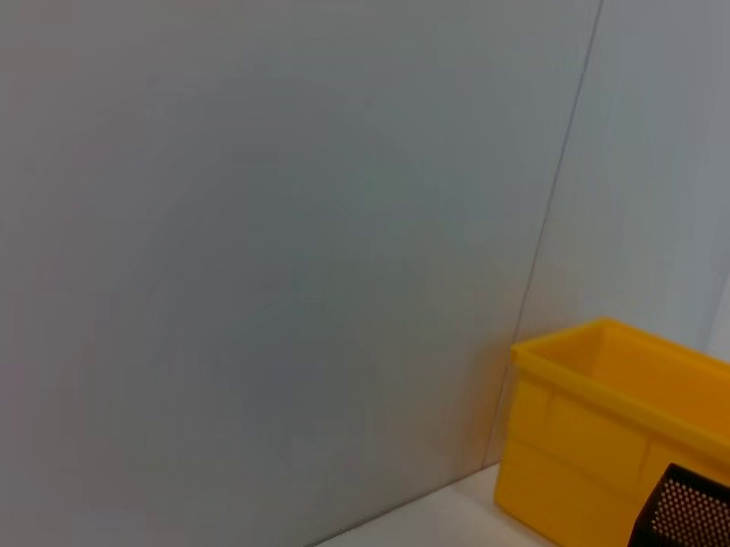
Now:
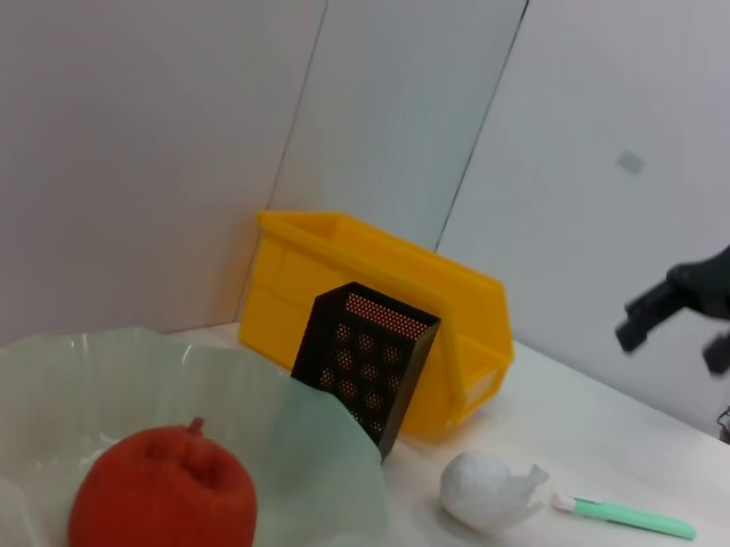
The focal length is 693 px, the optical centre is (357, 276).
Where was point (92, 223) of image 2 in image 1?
[319, 403]
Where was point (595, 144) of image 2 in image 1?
out of view
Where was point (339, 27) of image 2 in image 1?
[596, 95]
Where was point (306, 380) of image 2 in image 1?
out of view
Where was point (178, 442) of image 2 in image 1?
out of view
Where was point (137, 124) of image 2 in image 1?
[363, 277]
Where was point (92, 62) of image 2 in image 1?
[309, 219]
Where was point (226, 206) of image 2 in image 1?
[469, 341]
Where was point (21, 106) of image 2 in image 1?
[229, 294]
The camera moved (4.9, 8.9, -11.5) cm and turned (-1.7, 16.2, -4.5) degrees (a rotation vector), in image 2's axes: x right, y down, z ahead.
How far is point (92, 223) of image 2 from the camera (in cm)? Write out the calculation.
In image 1: (319, 403)
Lens distortion: small
Without the rotation = (319, 403) rotated by (1.7, -16.2, 4.5) degrees = (105, 377)
Disparity in y = 377 - 223 = 154 px
Pixels from centre = 377 - 276 = 101 px
Depth = (focal length · move down - pixels from centre · move ahead) / disparity = (693 · 8.9 - 101 · (-11.5)) / 154 = (6167.7 - (-1161.5)) / 154 = 7329.2 / 154 = 47.6 cm
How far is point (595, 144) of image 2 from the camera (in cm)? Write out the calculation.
In image 1: out of view, so can't triangulate
Depth ≈ 87.3 cm
